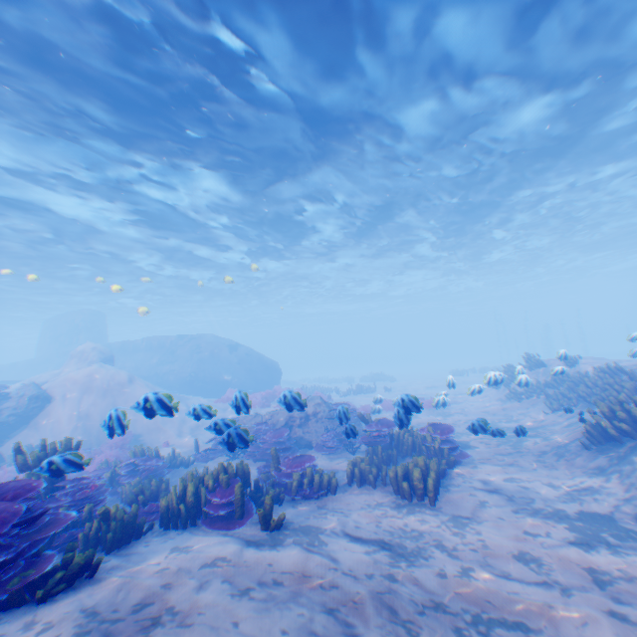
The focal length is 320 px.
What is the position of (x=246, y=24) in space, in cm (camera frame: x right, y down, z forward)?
(-200, -815, 882)

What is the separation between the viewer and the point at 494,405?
16.1 metres

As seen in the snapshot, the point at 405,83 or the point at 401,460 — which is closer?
the point at 401,460

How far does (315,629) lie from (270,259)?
27961mm

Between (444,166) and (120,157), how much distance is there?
1549 cm

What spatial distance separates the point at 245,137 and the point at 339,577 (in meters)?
14.6

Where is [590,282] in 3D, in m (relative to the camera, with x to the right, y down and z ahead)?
(51.39, -6.86, 60.12)

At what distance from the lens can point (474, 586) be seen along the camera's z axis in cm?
436

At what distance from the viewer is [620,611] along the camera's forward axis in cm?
390

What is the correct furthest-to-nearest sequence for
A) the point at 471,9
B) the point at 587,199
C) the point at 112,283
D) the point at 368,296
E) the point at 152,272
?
the point at 368,296
the point at 112,283
the point at 152,272
the point at 587,199
the point at 471,9

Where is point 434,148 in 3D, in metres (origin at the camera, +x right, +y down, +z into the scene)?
(5.52, -8.08, 15.16)

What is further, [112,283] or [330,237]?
[112,283]

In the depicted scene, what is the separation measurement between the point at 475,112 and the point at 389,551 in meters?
15.4

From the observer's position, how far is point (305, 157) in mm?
14930

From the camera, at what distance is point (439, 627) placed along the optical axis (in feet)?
11.3

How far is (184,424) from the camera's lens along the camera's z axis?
53.0 feet

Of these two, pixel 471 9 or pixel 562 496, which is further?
pixel 471 9

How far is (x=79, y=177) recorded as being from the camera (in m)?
14.9

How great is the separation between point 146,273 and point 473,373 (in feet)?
113

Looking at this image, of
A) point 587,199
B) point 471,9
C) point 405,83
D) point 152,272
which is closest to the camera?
point 471,9

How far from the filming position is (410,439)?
31.6 ft

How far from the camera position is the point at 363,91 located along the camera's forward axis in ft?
37.5

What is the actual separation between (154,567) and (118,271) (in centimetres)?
3021
